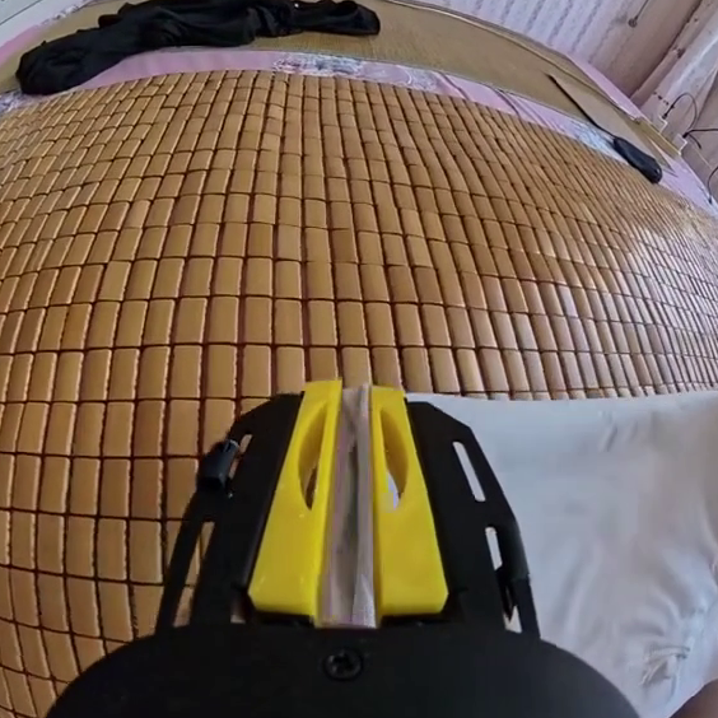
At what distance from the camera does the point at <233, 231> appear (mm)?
324 millimetres
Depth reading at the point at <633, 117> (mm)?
974 millimetres
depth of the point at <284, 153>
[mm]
400 millimetres
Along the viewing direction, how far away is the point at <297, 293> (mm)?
310 millimetres
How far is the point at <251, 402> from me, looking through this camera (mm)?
261 millimetres
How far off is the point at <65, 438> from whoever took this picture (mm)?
217 millimetres
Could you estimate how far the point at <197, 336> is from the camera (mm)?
272 millimetres
